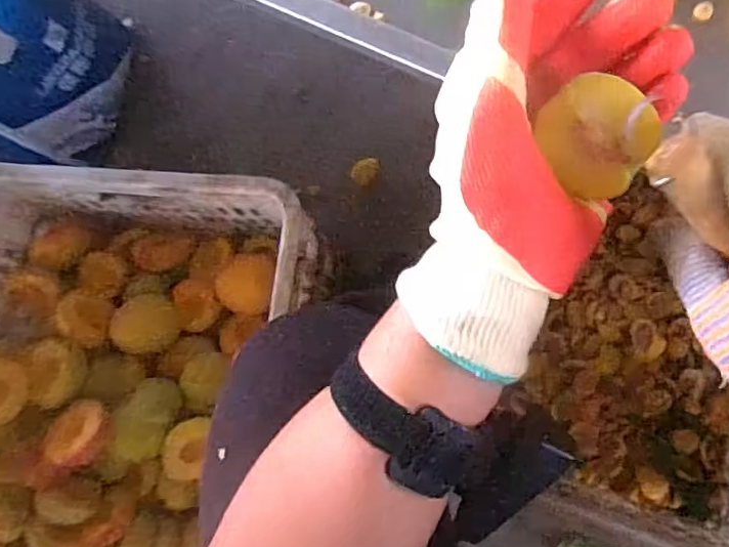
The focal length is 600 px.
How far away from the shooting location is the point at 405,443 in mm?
271

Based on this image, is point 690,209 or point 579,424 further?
point 579,424

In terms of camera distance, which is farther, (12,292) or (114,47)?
(114,47)

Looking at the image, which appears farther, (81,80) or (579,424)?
(81,80)

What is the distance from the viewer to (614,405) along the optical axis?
67.2 cm

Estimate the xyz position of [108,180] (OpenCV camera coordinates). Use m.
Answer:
(-0.232, -0.091, 0.622)

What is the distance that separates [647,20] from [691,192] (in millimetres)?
89

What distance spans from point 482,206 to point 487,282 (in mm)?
34

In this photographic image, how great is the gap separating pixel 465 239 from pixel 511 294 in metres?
0.032

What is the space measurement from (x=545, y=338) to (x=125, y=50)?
0.694 m

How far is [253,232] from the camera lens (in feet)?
2.442

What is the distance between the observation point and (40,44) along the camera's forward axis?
783 mm

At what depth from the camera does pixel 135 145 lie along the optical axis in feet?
3.199

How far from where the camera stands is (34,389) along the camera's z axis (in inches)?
28.04

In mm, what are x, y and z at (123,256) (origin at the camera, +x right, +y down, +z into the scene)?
(-262, -23, 753)

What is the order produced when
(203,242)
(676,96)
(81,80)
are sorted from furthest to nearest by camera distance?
(81,80), (203,242), (676,96)

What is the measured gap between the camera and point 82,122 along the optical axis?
89.3 cm

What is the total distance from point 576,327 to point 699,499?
9.08 inches

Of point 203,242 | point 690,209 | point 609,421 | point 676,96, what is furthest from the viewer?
point 203,242

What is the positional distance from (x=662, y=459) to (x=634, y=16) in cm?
55.9

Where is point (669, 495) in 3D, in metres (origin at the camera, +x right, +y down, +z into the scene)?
(0.345, 0.251, 0.641)

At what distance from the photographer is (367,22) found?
1.313 feet

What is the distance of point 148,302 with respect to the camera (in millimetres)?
734
